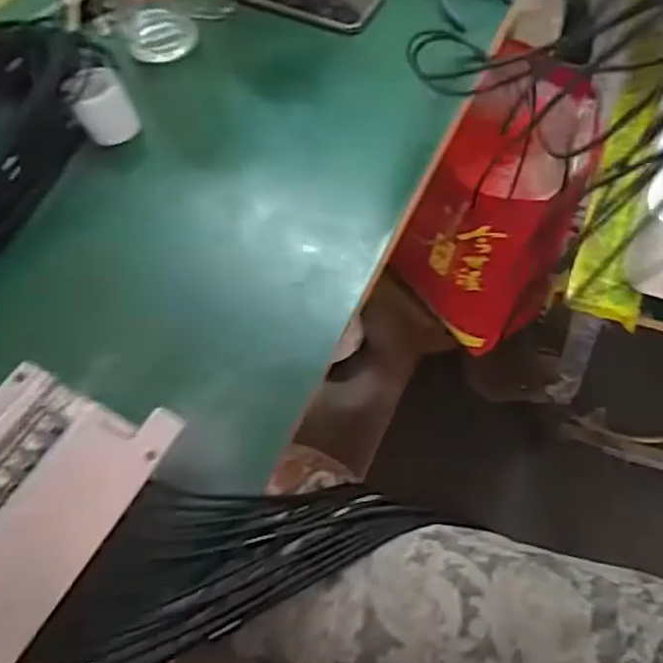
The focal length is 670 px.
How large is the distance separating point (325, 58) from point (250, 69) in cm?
7.4

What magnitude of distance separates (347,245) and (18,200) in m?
0.28

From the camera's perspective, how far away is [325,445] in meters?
1.02

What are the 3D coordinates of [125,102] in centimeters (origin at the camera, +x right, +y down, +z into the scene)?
(-17.3, -20.6, 63.4)

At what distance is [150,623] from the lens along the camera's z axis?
1.458 ft

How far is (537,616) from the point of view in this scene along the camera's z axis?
1.448 feet

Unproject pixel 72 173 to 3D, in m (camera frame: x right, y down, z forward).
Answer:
(-0.215, -0.141, 0.637)

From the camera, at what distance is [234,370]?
0.50m

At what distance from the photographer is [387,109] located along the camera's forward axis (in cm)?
61.8

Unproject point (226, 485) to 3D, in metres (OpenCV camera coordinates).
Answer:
(-0.060, 0.097, 0.463)

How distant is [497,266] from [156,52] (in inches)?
18.26

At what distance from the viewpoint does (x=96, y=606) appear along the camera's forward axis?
432 mm

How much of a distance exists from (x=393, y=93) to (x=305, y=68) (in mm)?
88

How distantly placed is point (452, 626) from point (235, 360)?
234 mm

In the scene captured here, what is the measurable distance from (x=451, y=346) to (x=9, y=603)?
662mm

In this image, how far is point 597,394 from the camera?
1.18 metres

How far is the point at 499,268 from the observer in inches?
33.75

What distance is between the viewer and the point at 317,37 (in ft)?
2.14
